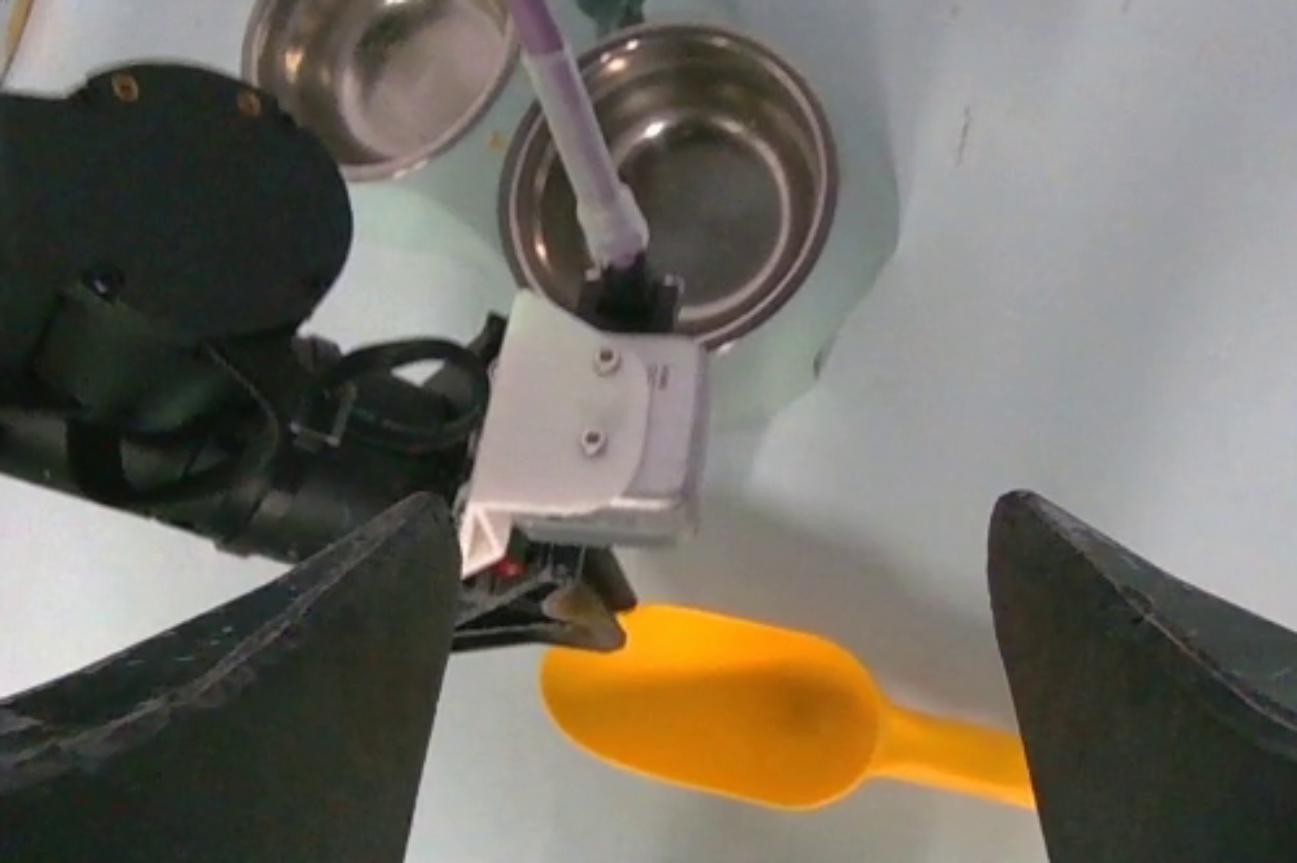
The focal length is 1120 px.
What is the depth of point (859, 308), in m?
0.45
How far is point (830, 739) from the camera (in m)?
0.39
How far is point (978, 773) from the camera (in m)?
0.37
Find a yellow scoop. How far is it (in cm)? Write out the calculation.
Location: (734, 708)
Endpoints: (771, 804), (812, 634)
Apparent size = √((812 − 771)² + (804 − 634)²) = 175 px
True size ≈ 5.8 cm
Distance = focal length × true size ÷ apparent size = 1120 × 5.8 ÷ 175 = 37.1 cm
